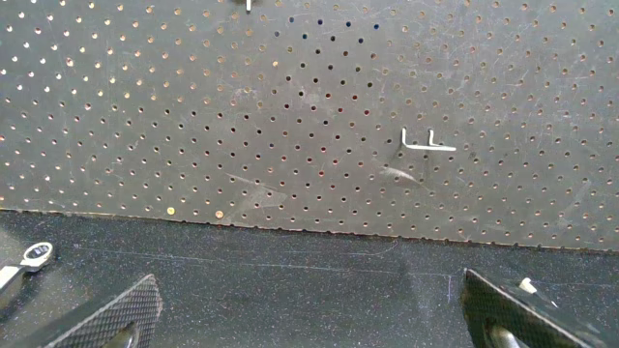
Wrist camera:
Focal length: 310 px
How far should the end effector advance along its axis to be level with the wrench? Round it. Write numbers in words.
thirteen centimetres
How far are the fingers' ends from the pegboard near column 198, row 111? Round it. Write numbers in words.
twenty-five centimetres
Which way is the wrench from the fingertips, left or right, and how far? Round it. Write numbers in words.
left by twenty-five centimetres
